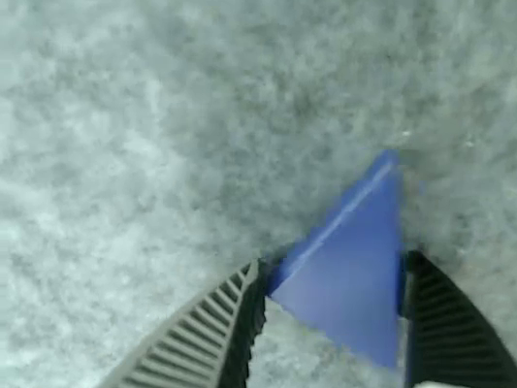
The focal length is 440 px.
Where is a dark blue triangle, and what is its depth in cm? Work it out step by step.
Pixel: (348, 279)
Edge pixels: (286, 255), (400, 259)
Apparent size = √((400 − 286)² + (259 − 255)²) = 114 px
Physical size ≈ 2.8 cm
Distance = focal length × physical size ÷ apparent size = 440 × 2.8 ÷ 114 = 10.8 cm
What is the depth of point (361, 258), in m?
0.107
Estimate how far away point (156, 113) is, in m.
0.096
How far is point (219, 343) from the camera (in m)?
0.091
